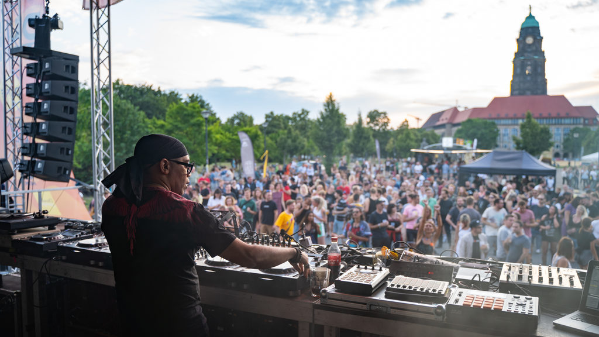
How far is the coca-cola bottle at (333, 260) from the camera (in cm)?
259.6
